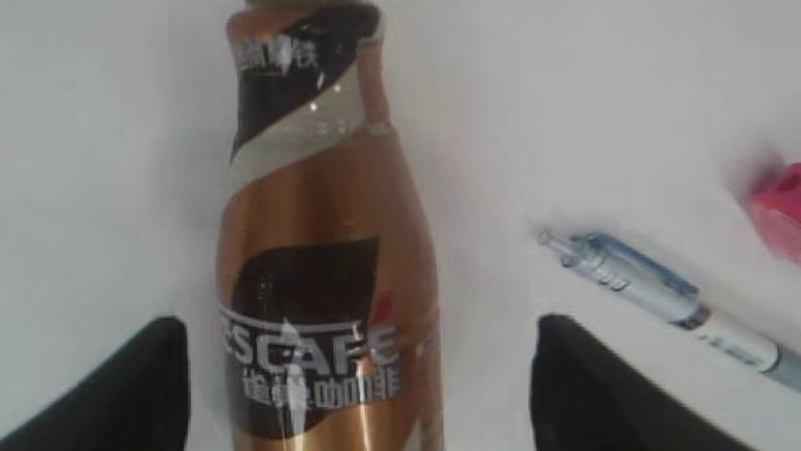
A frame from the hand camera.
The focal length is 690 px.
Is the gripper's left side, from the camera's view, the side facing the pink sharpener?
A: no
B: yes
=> A
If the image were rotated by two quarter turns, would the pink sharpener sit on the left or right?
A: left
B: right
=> A
